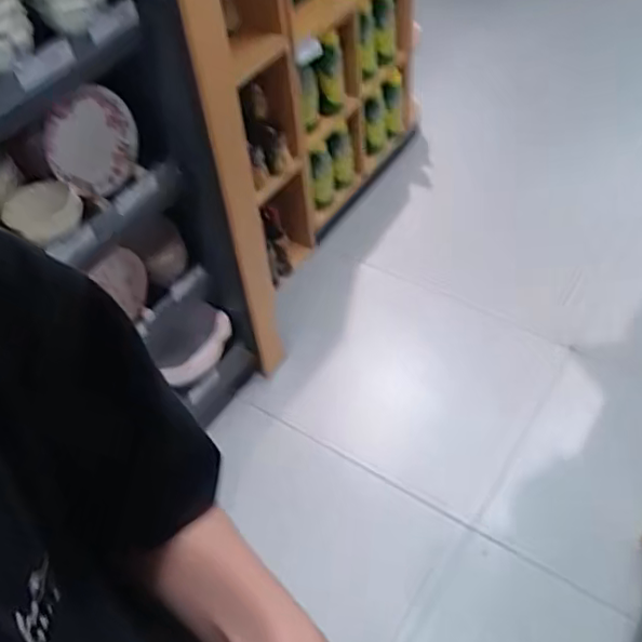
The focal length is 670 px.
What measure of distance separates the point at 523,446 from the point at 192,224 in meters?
1.204

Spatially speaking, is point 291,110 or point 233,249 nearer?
point 233,249

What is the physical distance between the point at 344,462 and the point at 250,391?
0.708 metres

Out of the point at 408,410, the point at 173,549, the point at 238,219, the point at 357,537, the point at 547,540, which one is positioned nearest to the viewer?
the point at 173,549

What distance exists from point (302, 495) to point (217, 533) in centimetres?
144.2

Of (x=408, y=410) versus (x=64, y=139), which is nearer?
(x=64, y=139)

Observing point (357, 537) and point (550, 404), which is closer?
point (357, 537)

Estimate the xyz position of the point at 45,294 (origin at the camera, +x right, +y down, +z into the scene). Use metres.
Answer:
(-0.118, -0.011, 0.287)

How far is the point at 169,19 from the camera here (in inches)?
47.54

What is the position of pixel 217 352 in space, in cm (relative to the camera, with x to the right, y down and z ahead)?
(-26.4, 8.1, 170.8)

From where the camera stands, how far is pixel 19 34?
41.34 inches

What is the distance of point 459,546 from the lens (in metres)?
1.619

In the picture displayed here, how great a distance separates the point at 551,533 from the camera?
1.952 metres

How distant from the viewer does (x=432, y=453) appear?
2.192 meters

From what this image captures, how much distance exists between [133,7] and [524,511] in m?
1.678

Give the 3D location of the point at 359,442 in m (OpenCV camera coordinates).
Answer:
(0.132, 0.419, 2.300)

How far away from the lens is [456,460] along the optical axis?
2152 mm

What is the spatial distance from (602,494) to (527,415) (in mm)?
308

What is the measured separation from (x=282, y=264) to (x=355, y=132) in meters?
0.510

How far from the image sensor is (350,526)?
173.5 cm

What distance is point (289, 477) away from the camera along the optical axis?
1810 mm

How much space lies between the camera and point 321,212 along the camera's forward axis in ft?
7.186

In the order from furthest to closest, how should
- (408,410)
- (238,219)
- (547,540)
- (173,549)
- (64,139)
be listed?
(408,410), (547,540), (238,219), (64,139), (173,549)
